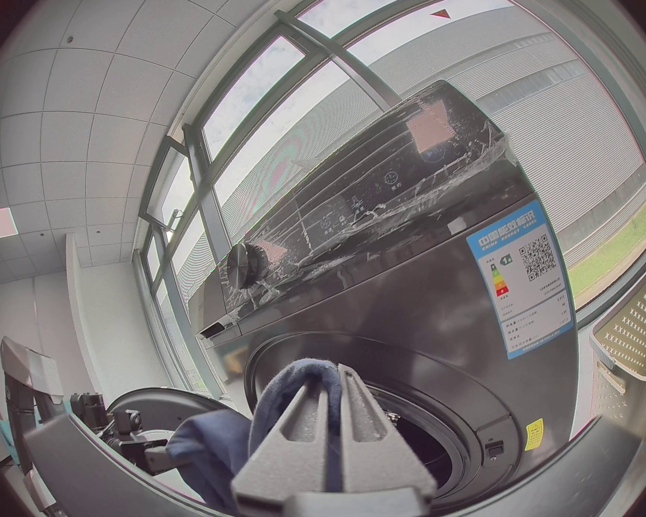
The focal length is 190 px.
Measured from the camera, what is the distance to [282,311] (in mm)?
219

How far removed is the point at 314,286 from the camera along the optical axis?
19.0 centimetres

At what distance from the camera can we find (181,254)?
6.831 feet

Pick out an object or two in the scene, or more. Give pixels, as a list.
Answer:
- basket [640,337]

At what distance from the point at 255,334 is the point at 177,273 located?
271.2 centimetres

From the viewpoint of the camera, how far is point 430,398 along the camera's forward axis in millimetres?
150

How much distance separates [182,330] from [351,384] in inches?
110.34

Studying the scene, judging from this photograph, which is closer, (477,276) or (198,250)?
(477,276)

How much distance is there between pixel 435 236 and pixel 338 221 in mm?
80

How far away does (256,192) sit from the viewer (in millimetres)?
1325

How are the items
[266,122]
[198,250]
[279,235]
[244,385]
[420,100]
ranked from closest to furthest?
[420,100]
[279,235]
[244,385]
[266,122]
[198,250]

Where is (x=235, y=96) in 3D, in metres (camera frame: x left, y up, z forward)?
(0.788, 1.457, 1.340)

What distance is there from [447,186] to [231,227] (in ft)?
5.292

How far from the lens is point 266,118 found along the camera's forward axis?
1205 mm

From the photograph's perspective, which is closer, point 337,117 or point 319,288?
point 319,288

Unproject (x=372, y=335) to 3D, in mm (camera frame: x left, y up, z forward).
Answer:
(-46, -72, 169)

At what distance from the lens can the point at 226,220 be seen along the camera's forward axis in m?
1.515

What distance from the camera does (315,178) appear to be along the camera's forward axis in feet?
0.606
